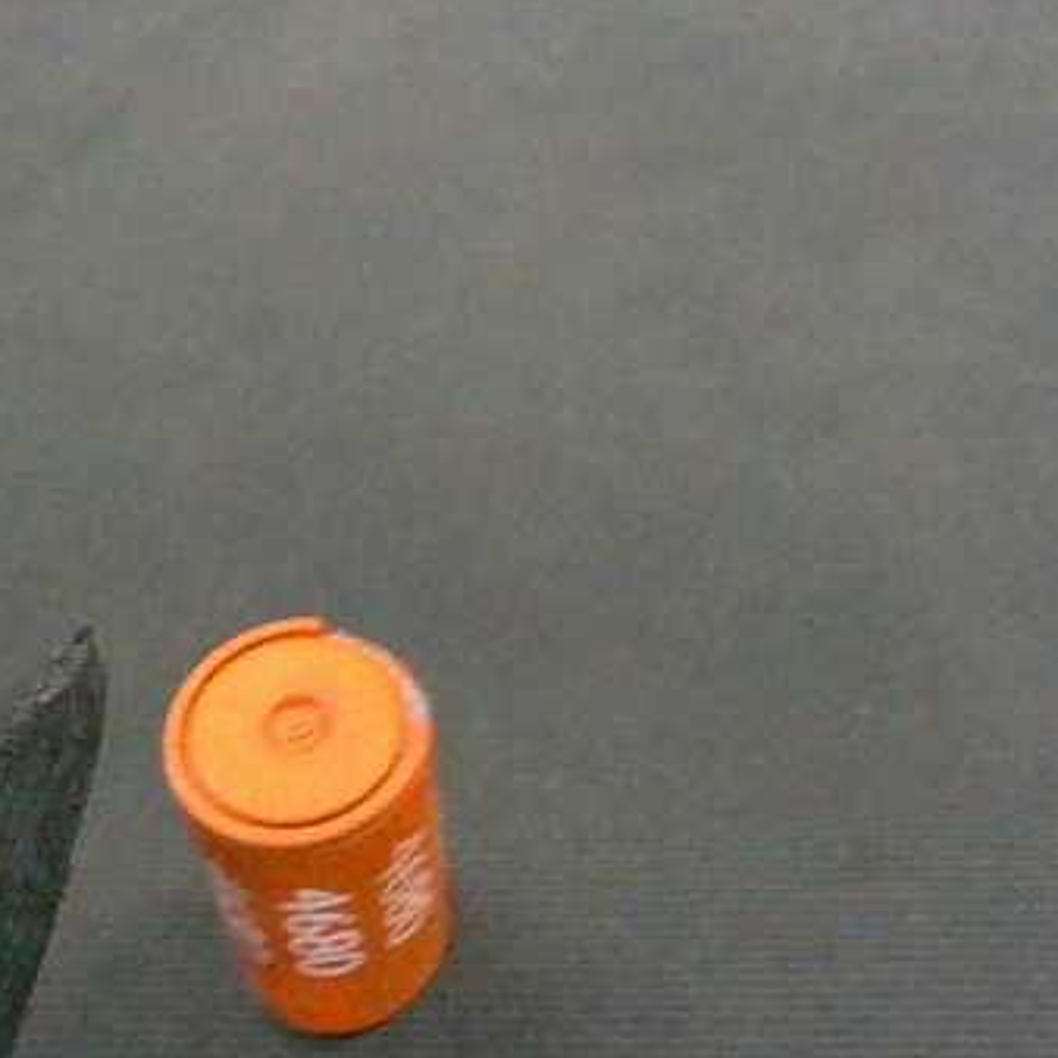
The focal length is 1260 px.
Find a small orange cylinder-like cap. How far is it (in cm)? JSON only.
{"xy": [295, 749], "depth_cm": 21.3}
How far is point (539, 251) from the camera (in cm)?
47.2
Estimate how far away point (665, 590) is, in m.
0.342
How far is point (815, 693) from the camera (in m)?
0.316
